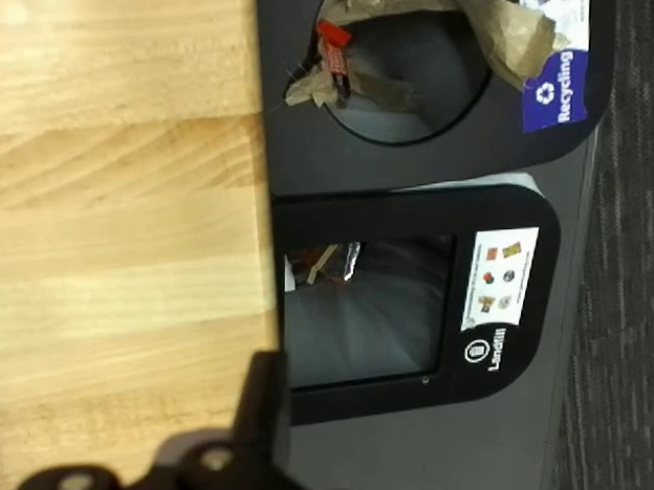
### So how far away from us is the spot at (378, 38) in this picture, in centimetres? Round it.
It's roughly 93 cm from the lens.

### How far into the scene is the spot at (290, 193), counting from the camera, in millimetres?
Somewhere near 798 mm.

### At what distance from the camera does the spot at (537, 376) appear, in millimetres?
It's about 1639 mm away.

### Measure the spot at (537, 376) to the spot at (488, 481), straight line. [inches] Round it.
Best guess: 11 in.

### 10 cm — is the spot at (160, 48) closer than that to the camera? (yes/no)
no

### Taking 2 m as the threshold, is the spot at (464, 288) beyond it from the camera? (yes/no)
no

